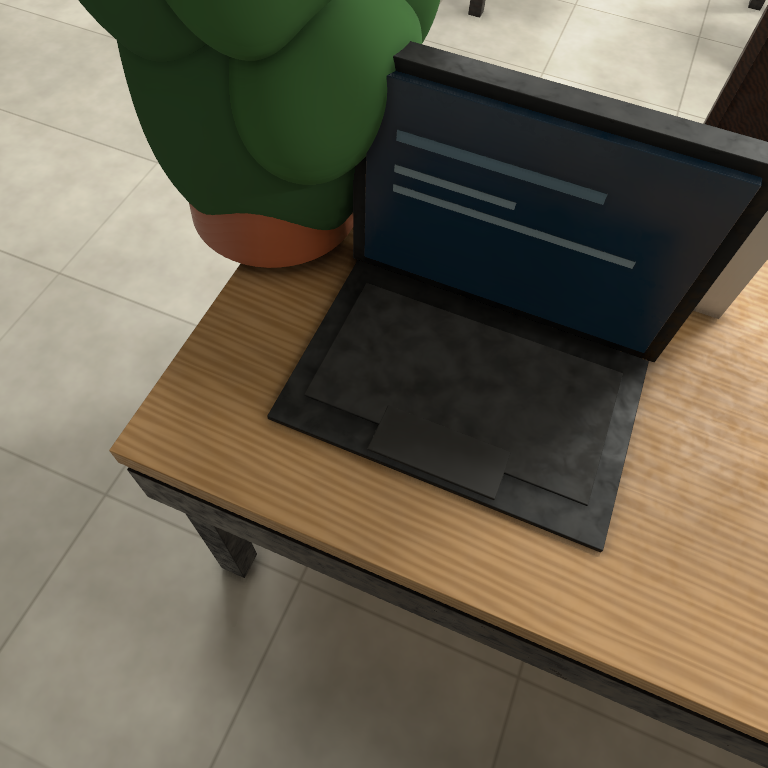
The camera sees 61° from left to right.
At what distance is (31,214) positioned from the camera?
7.602ft

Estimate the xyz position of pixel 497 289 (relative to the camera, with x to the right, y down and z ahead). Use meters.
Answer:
(0.203, -0.169, 1.161)

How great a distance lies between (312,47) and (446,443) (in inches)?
24.21

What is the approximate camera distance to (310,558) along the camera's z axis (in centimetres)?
109.2

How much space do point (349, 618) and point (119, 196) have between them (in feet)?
5.645

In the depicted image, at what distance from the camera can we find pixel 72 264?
2.209 meters

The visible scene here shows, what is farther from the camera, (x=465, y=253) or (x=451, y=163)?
(x=465, y=253)

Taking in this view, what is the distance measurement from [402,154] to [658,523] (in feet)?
2.324

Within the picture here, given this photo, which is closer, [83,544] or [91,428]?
[83,544]

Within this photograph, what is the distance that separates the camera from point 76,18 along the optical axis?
2.928 m

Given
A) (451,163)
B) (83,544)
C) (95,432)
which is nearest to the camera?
(451,163)

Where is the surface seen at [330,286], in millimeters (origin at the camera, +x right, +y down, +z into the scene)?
(-103, -188, 1252)

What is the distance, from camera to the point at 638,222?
93.0 centimetres

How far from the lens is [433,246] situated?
113.6 cm

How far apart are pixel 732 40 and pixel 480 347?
2837 millimetres

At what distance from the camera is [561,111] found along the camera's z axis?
2.812 ft

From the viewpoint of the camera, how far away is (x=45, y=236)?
2.267 meters

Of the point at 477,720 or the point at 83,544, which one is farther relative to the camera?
the point at 83,544

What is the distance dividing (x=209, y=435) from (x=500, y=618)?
54.6cm

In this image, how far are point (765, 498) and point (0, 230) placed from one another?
2.425 meters

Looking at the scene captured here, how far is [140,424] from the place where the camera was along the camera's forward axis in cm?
108.7

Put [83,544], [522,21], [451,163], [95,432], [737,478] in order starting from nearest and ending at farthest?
[451,163] < [737,478] < [83,544] < [95,432] < [522,21]

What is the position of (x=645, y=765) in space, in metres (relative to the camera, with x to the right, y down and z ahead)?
(0.613, 0.894, 1.518)
